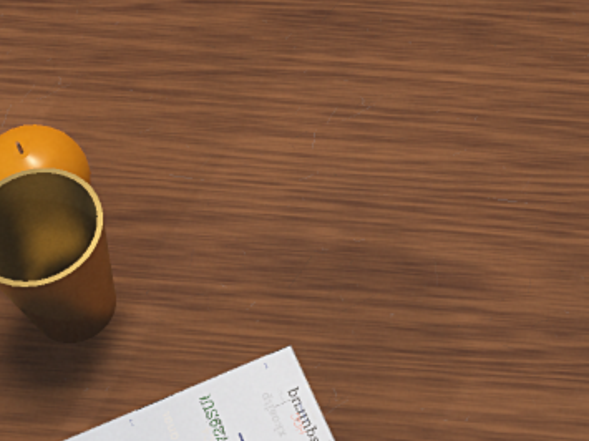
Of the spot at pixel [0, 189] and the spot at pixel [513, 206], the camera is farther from the spot at pixel [513, 206].
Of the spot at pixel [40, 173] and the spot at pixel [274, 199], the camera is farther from the spot at pixel [274, 199].
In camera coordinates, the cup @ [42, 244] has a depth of sixty-nine centimetres.
